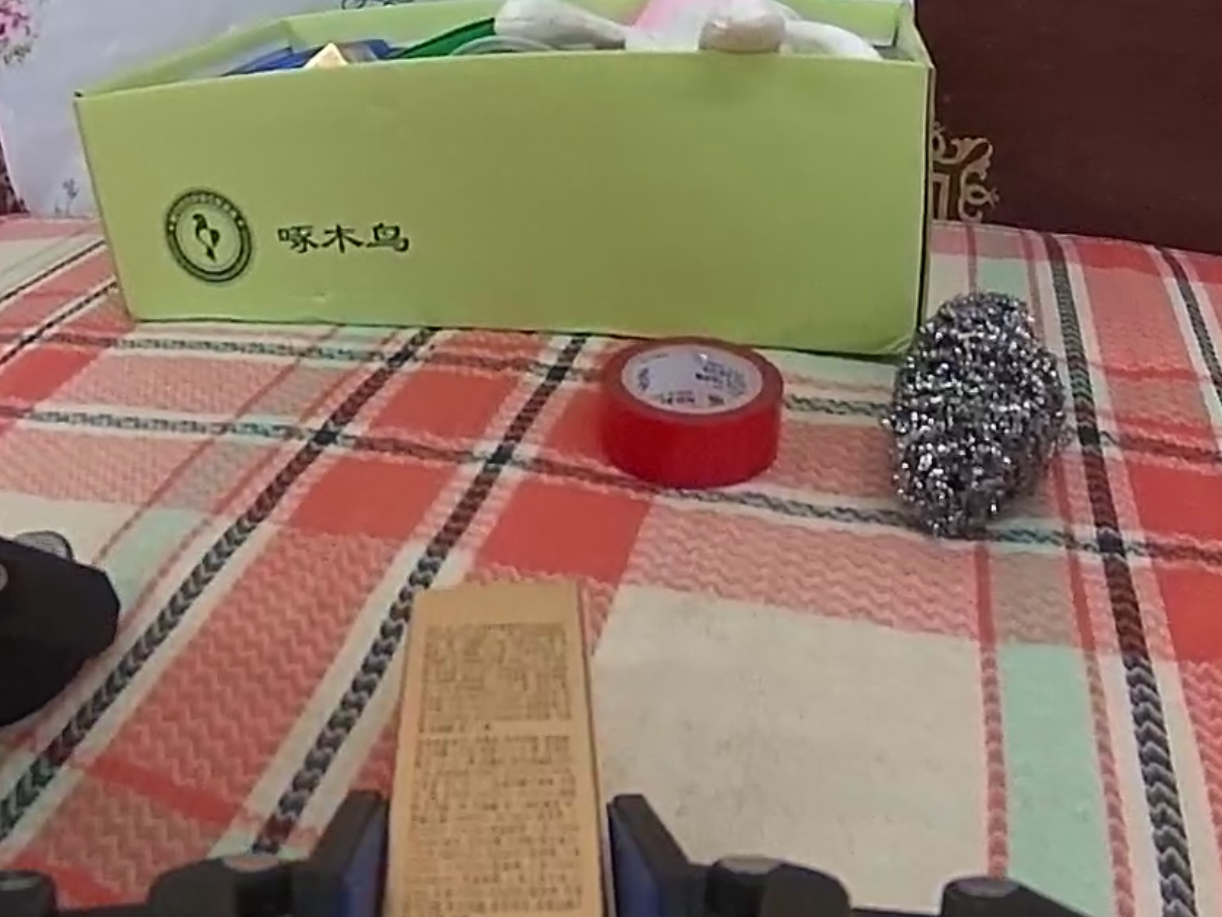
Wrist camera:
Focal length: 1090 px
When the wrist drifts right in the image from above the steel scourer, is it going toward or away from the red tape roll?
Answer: away from
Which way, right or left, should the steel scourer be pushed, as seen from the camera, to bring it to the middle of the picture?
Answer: left
